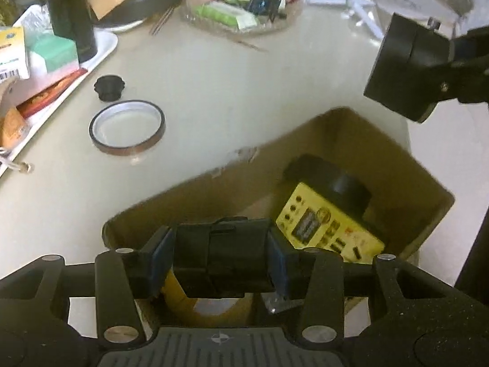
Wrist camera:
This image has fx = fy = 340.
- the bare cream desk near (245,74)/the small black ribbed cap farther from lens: The bare cream desk
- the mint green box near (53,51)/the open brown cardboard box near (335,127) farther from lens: The mint green box
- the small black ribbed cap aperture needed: 3.9 cm
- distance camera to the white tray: 48.4 cm
